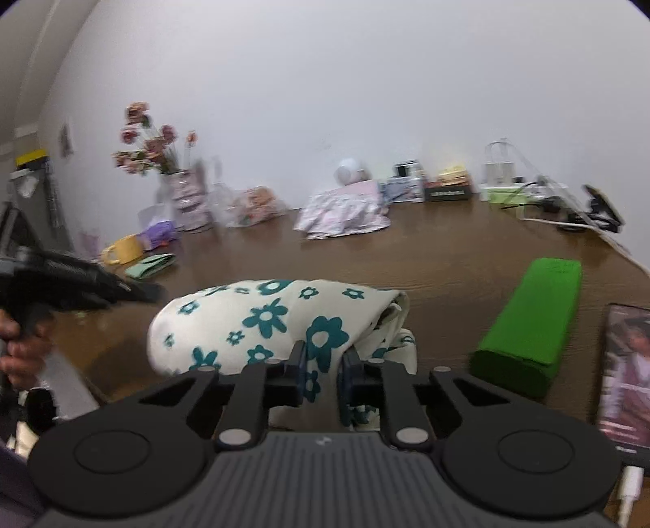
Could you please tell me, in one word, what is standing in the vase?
Flowers
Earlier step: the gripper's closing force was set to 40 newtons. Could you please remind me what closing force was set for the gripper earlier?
The gripper's closing force was set to 40 newtons.
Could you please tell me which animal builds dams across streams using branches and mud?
Beavers build dams across streams using branches and mud.
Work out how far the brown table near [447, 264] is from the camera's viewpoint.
Estimated at 14.1 in.
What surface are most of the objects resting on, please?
A brown wooden tabletop
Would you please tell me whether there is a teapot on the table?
No, I don't see a teapot on the table.
